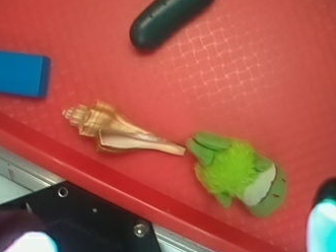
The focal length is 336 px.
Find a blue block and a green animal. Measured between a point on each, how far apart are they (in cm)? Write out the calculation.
Blue block: at (4, 71), depth ~ 22.6 cm
Green animal: at (239, 171), depth ~ 20.2 cm
Difference across the image ~ 16.9 cm
Depth difference = 22.6 - 20.2 = 2.4 cm
Straight-line distance = sqrt(difference across the image**2 + depth difference**2) = sqrt(16.9**2 + 2.4**2) = 17.1 cm
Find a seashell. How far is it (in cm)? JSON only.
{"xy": [119, 129], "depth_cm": 21.4}
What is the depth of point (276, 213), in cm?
23.9
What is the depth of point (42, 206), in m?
0.220
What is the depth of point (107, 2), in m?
0.242
